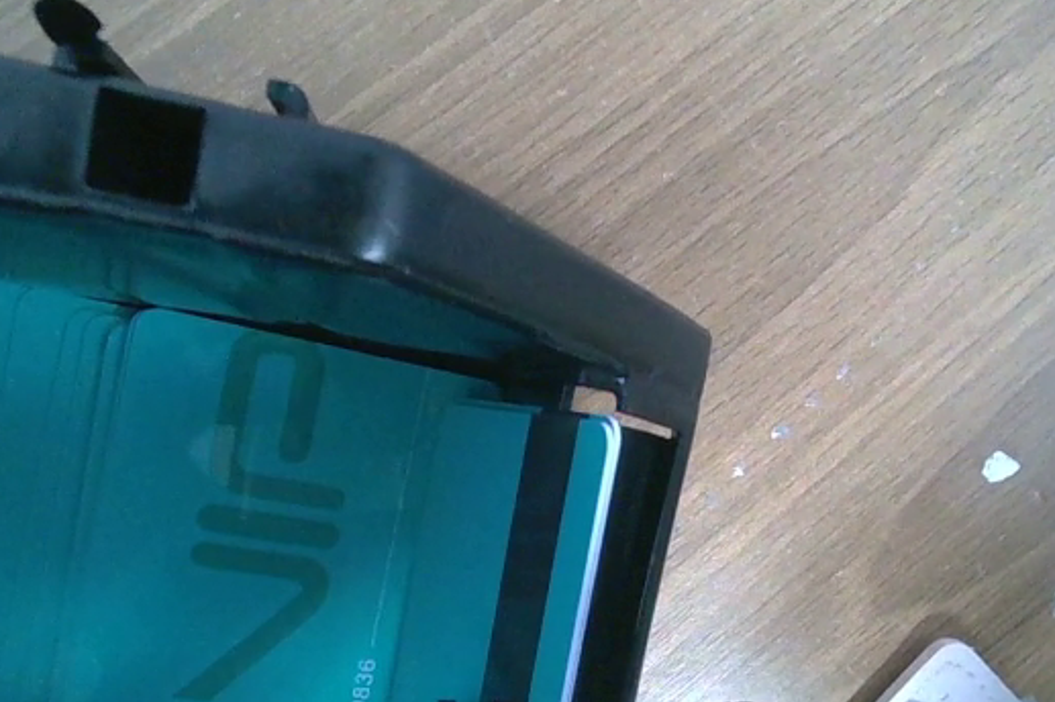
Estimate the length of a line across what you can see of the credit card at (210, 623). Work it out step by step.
True size ≈ 4.7 cm
Edge pixels: (70, 587), (389, 669)
Size in pixels = sqrt((389 - 70)^2 + (669 - 587)^2) = 329 px
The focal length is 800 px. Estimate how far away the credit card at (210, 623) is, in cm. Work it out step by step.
Depth = focal length * true size / size in pixels = 800 * 4.7 / 329 = 11.4 cm
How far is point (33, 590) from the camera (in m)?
0.115
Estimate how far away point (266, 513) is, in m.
0.116
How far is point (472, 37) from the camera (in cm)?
13.1
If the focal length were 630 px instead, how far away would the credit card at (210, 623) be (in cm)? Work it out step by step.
Depth = focal length * true size / size in pixels = 630 * 4.7 / 329 = 9.0 cm
